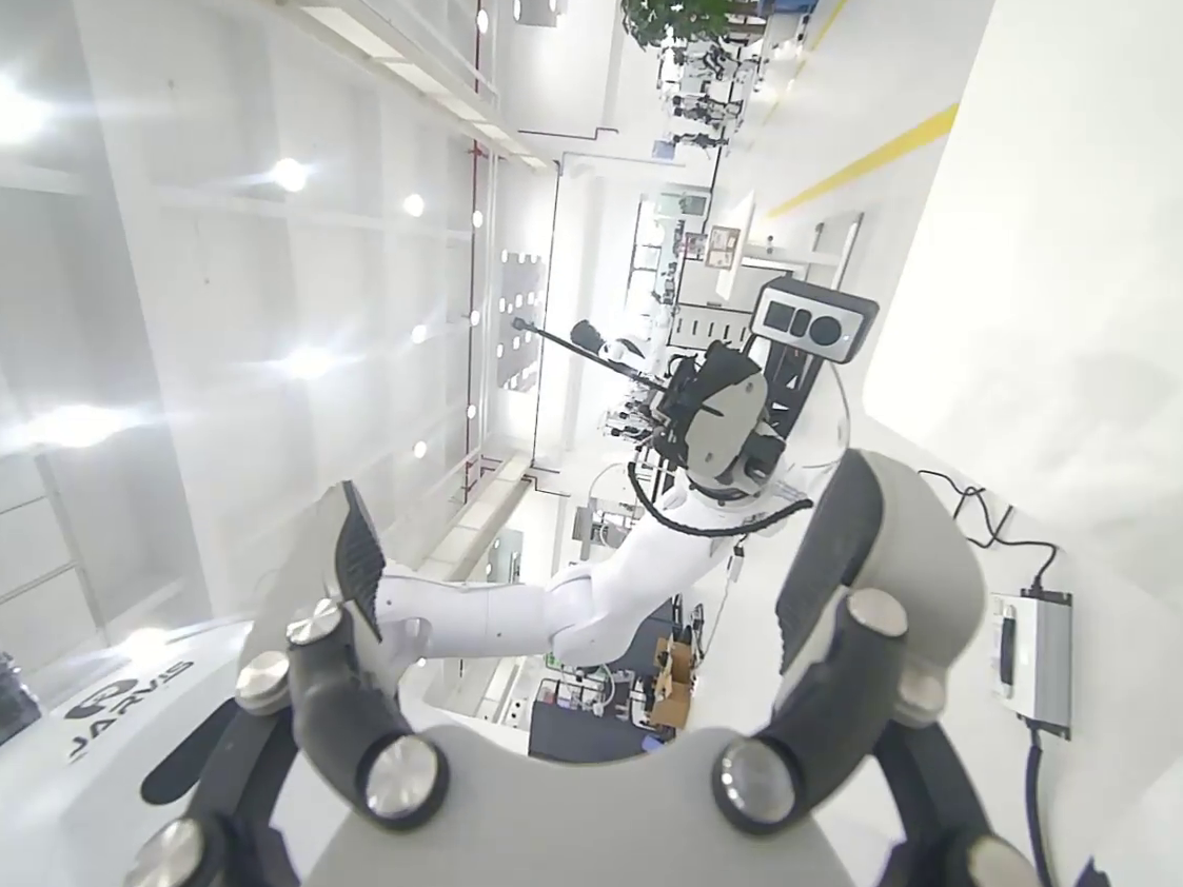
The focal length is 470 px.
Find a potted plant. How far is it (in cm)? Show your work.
Location: (694, 5)
Opposite edges: (622, 14), (735, 2)
Apparent span = √((735 - 622)² + (14 - 2)²) = 114 px
True span ≈ 103.8 cm
Distance = focal length · true span / apparent span = 470 · 103.8 / 114 = 427.9 cm
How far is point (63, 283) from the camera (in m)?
3.58
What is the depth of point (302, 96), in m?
4.91
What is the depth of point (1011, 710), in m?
1.06
